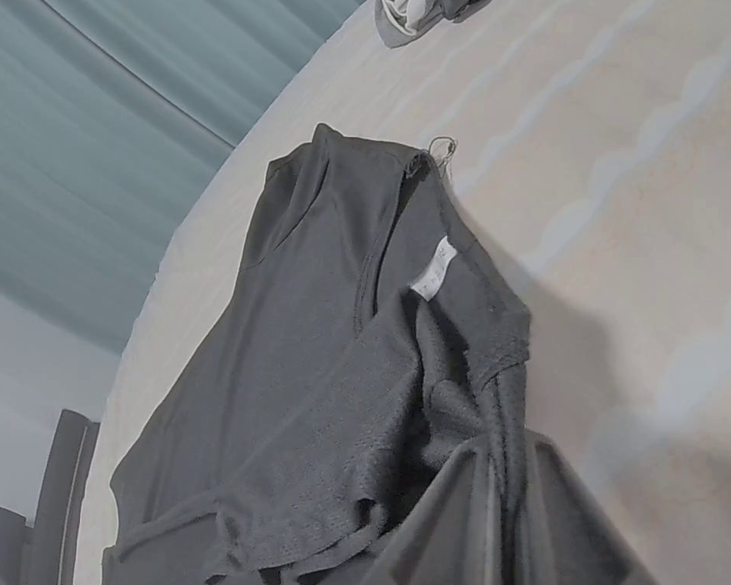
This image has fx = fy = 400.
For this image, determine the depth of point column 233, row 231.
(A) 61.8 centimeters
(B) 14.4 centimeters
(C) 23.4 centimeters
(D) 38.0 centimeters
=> A
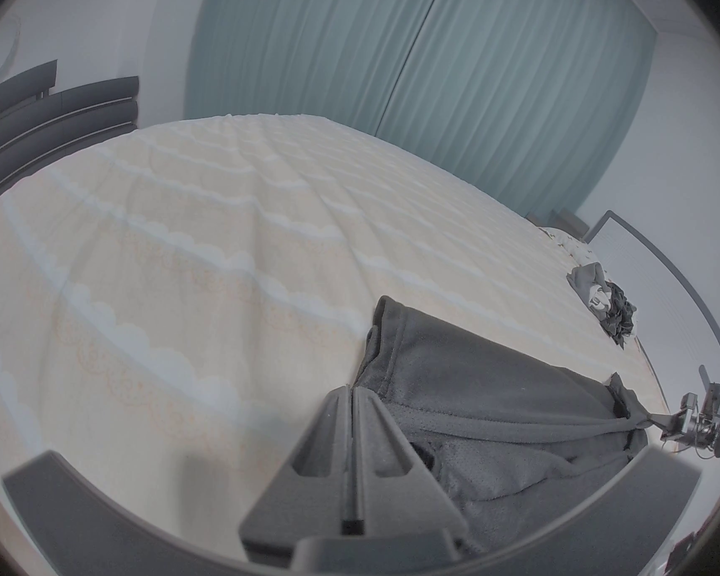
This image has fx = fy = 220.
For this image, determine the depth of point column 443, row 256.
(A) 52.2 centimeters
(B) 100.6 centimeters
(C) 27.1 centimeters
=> C
